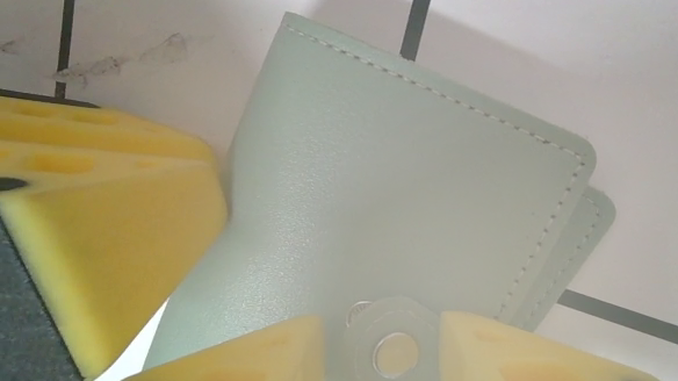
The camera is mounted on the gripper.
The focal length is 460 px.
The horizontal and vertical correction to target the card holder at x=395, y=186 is 0.1 inches to the right and 1.1 inches up.
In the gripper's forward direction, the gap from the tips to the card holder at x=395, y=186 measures 0.5 inches.
